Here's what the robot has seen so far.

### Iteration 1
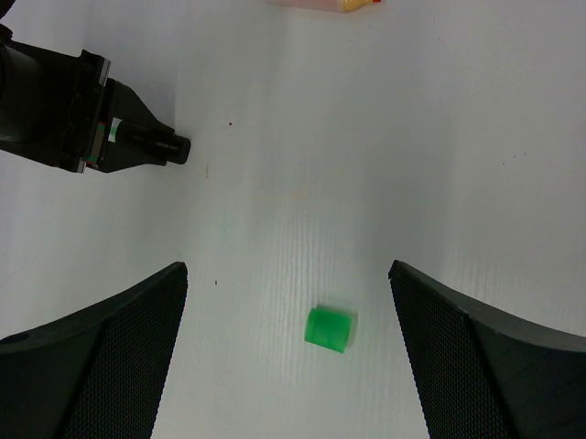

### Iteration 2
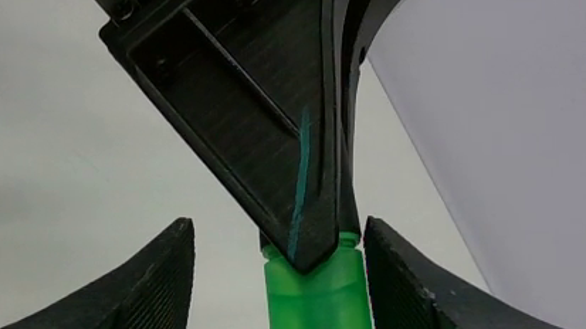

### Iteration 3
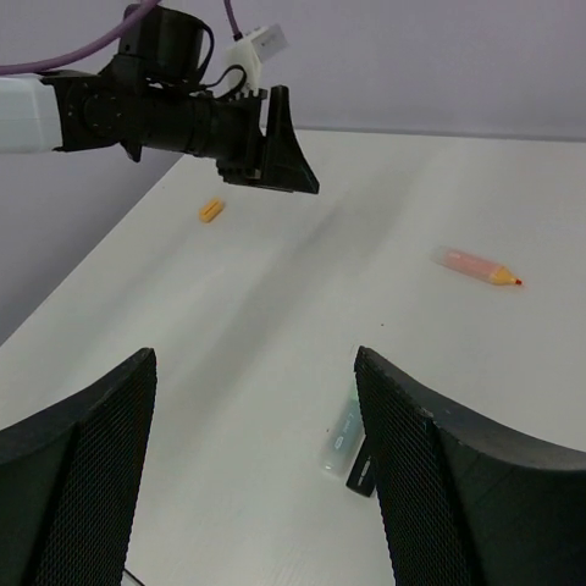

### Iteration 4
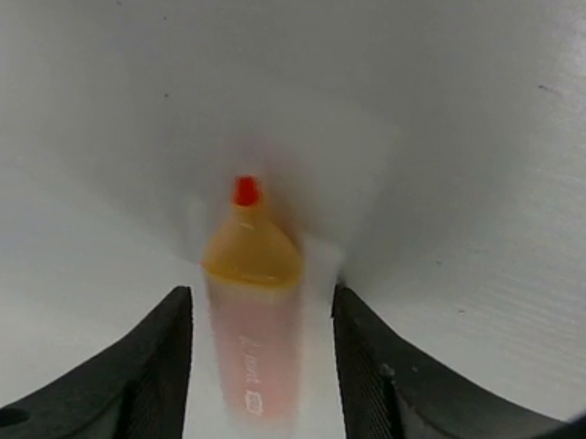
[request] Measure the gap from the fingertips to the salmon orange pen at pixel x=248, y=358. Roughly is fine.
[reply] 22 millimeters.
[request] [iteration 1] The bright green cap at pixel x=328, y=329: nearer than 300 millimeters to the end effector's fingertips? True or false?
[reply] True.
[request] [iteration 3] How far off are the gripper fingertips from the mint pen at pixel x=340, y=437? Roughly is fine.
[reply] 351 millimeters.
